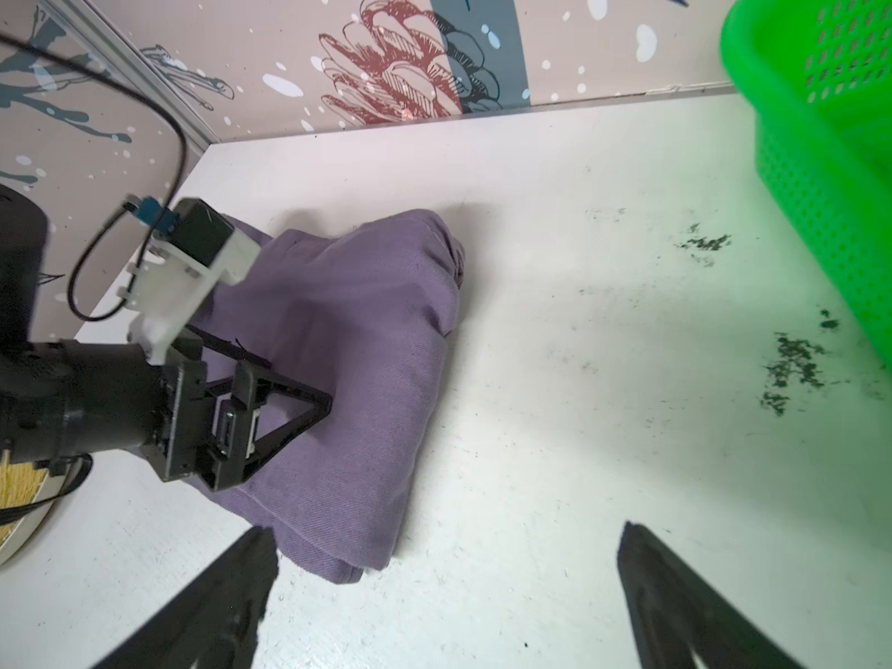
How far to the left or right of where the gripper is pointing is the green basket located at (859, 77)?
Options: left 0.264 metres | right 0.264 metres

right 0.264 metres

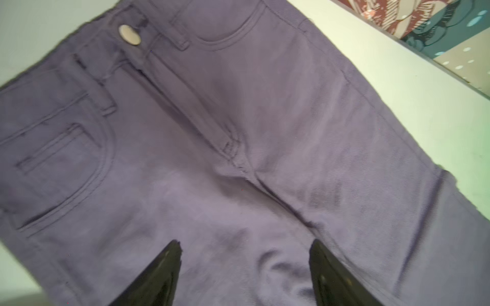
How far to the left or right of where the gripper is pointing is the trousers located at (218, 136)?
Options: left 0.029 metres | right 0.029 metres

left 0.029 metres

